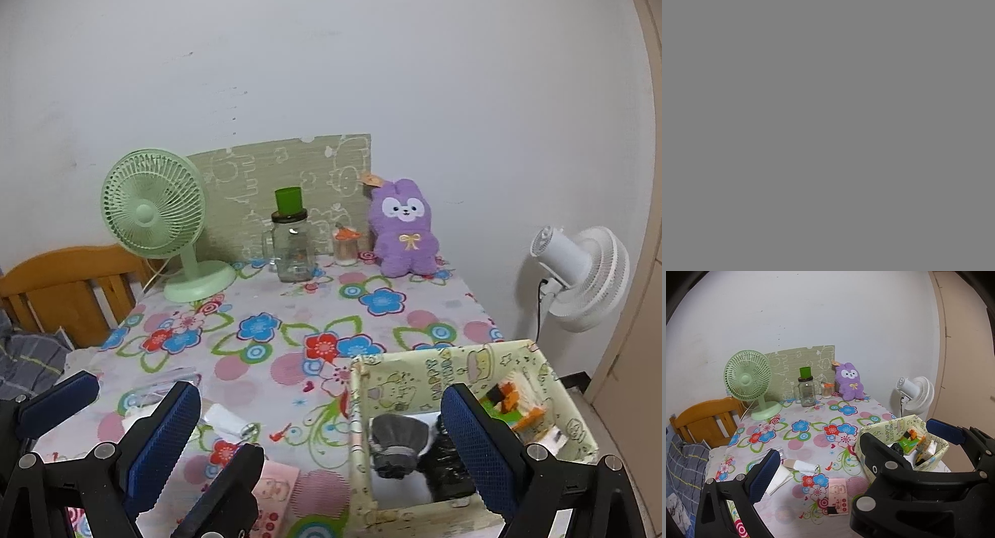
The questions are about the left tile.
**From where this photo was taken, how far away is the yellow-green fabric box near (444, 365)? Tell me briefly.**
The depth is 27.4cm.

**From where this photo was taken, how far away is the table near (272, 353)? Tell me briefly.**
The depth is 43.8cm.

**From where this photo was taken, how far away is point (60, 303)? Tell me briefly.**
The depth is 75.3cm.

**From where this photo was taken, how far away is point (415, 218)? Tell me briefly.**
The depth is 61.9cm.

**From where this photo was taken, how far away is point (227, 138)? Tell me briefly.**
The depth is 63.9cm.

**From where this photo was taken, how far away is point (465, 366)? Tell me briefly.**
The depth is 27.5cm.

